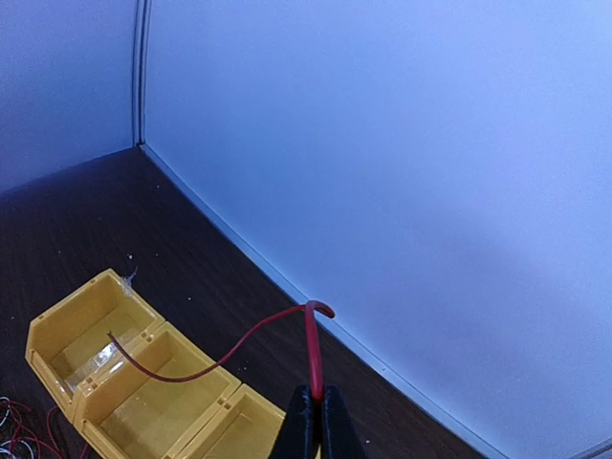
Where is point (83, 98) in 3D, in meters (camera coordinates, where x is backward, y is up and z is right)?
(-0.608, 0.313, -0.549)

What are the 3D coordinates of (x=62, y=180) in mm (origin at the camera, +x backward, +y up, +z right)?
(-589, 109, -570)

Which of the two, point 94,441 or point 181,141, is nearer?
point 94,441

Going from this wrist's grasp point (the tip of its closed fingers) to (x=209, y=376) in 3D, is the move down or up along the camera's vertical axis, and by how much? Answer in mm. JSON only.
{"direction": "down", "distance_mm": 117}

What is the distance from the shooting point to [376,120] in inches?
14.11

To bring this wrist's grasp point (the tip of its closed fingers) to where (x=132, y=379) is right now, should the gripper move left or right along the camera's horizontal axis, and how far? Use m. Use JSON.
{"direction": "left", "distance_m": 0.217}

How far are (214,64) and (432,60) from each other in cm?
38.2

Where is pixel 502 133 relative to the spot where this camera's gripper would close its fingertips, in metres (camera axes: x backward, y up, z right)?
(-0.178, 0.146, 0.186)

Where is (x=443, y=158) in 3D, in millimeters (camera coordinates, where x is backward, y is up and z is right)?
(-322, 74, 141)

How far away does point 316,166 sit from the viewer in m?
0.442

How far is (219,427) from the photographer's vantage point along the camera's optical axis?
0.297 metres

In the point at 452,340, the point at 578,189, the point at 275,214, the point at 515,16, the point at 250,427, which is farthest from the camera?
the point at 275,214

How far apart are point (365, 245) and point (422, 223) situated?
0.092 metres

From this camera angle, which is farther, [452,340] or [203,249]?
[203,249]

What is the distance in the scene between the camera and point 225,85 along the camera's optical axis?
50.5 cm

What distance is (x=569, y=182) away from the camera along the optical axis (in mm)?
239

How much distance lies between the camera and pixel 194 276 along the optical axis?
1.682ft

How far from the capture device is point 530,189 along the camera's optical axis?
270 mm

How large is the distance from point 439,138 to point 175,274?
17.41 inches

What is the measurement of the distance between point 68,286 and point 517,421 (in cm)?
72.7

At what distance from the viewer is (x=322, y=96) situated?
1.286 ft

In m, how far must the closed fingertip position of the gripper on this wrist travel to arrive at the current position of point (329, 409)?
0.019

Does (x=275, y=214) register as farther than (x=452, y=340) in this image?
Yes

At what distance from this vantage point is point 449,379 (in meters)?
0.414

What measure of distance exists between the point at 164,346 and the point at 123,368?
67mm

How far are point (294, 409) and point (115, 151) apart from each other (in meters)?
0.913

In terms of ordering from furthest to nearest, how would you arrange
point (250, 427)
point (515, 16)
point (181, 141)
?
1. point (181, 141)
2. point (250, 427)
3. point (515, 16)
